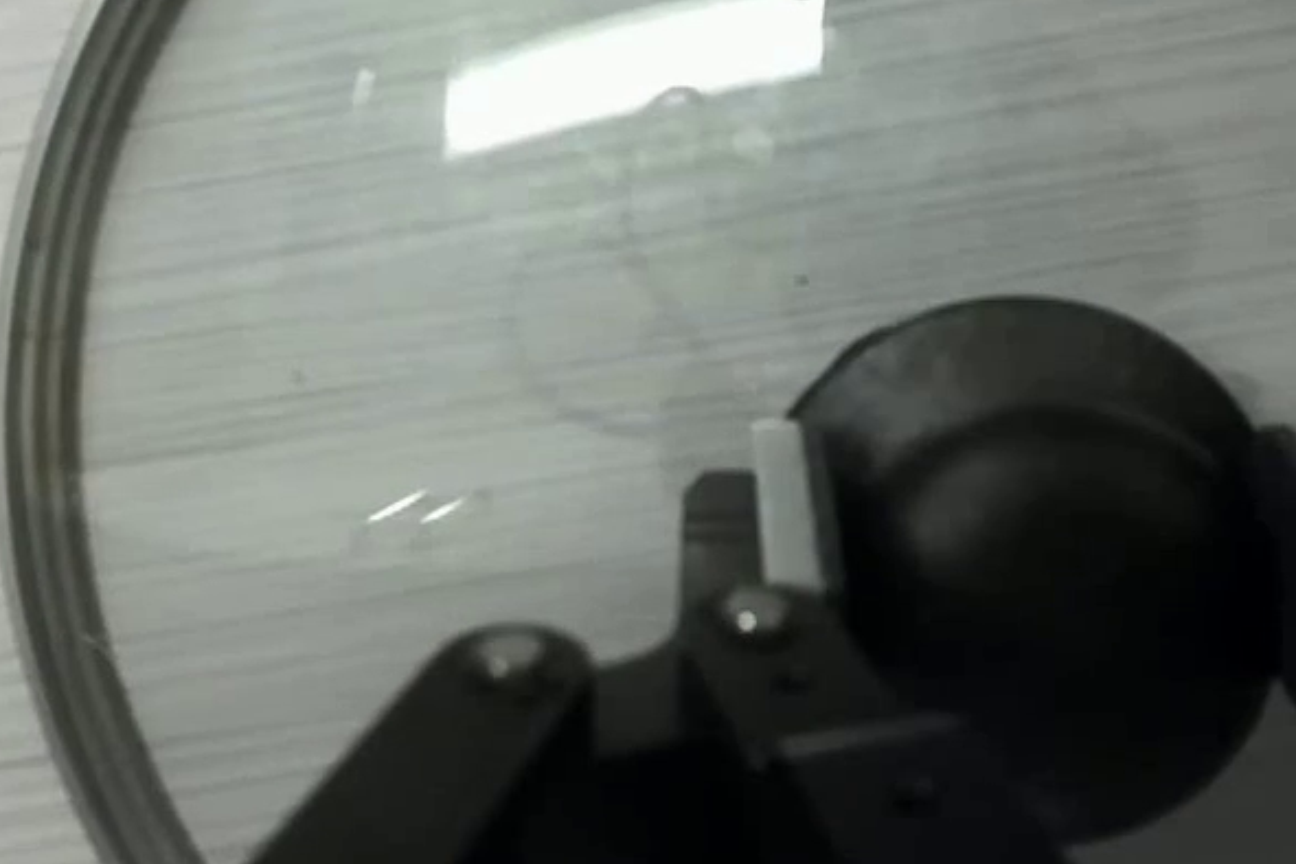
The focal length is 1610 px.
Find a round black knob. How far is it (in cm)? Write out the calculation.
Location: (1033, 599)
Endpoints: (993, 299), (1120, 832)
Span in pixels = √((1120 − 993)² + (832 − 299)²) = 548 px
Physical span ≈ 5.6 cm
Depth = focal length × physical span ÷ span in pixels = 1610 × 5.6 ÷ 548 = 16.5 cm
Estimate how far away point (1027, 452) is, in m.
0.16
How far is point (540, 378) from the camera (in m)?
0.21
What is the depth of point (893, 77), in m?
0.20
